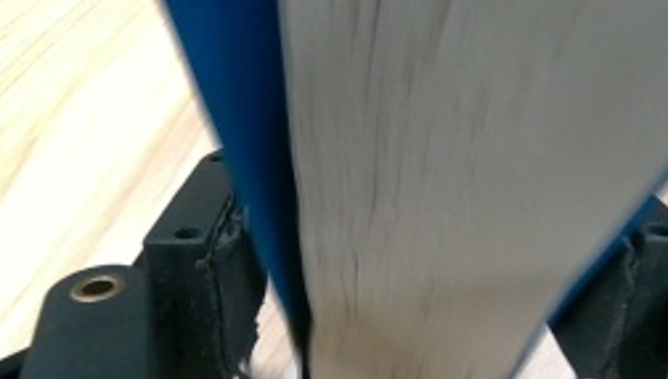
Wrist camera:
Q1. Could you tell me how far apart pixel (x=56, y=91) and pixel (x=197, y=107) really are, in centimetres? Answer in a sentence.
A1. Pixel (x=197, y=107) lies at a distance from pixel (x=56, y=91) of about 5.5 centimetres.

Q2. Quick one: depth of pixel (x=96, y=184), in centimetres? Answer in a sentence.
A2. In this image, the depth of pixel (x=96, y=184) is roughly 18.9 centimetres.

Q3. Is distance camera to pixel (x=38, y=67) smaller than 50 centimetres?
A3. yep

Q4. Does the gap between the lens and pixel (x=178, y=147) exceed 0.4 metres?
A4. nope

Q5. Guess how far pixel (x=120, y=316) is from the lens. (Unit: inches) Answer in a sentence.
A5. Looking through the camera, pixel (x=120, y=316) is about 2.7 inches away.

